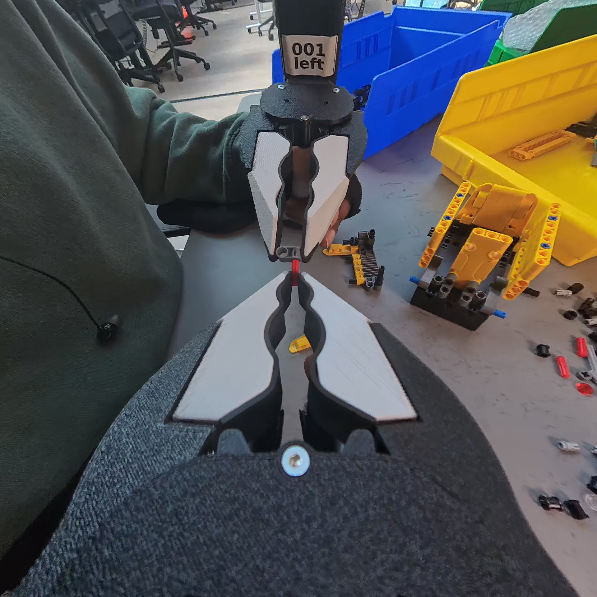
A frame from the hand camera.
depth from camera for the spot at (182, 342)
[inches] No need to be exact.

around 10 in

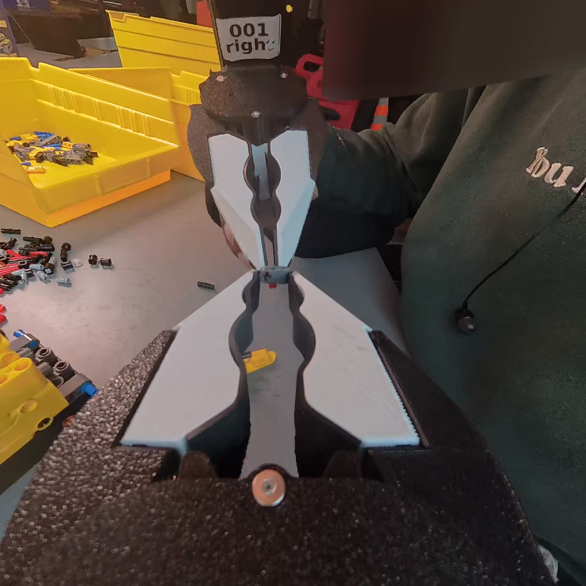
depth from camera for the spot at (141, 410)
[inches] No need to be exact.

around 3 in

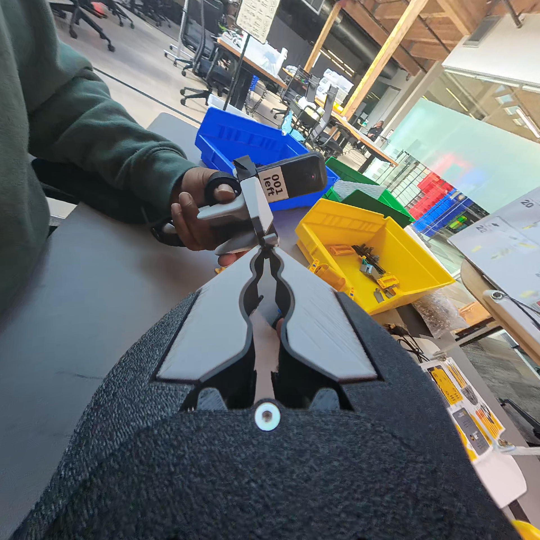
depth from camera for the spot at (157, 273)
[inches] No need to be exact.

around 10 in

